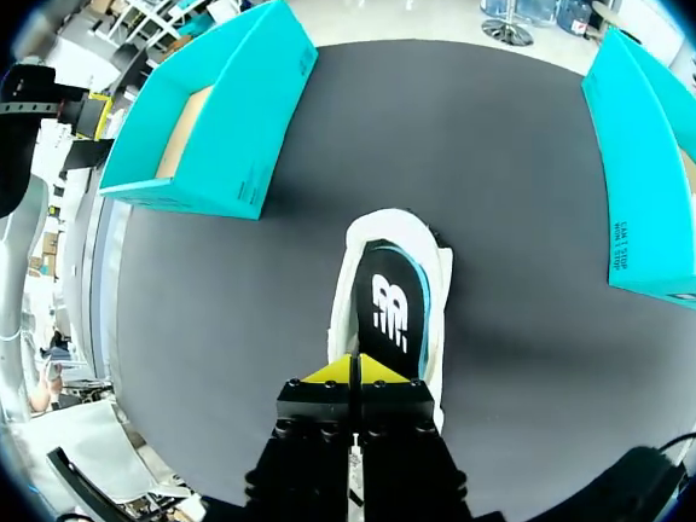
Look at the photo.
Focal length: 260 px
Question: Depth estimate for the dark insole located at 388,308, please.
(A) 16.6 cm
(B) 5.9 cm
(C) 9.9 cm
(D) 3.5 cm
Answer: A

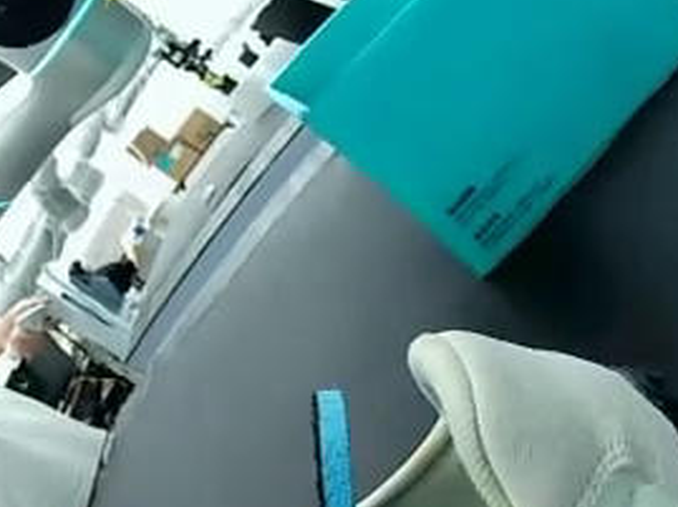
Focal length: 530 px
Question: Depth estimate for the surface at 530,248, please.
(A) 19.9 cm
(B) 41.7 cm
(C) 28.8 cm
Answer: C

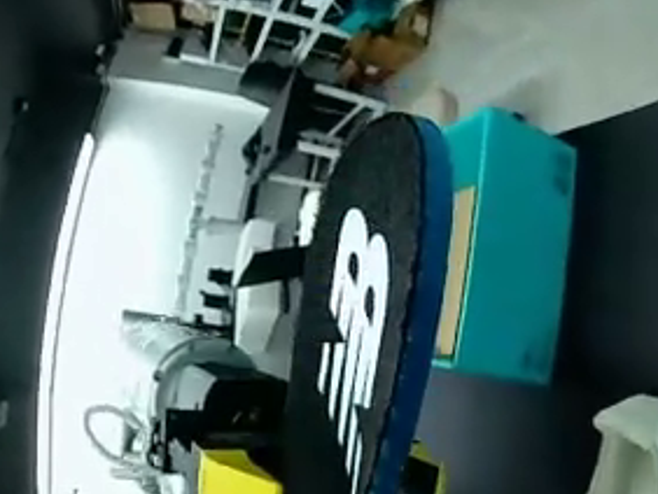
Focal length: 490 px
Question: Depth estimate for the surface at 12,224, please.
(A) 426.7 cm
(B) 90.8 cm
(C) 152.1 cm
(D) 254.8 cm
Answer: A

